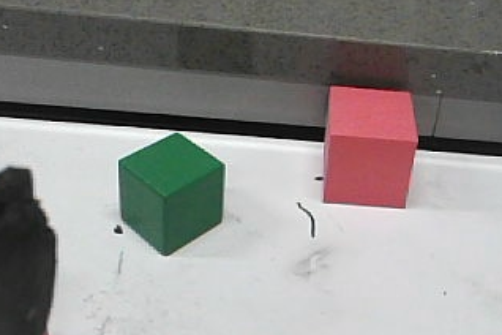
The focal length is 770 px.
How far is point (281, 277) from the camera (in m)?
0.479
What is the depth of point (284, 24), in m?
0.563
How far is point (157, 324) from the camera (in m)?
0.440
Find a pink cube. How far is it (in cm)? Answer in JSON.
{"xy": [370, 122], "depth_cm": 52.7}
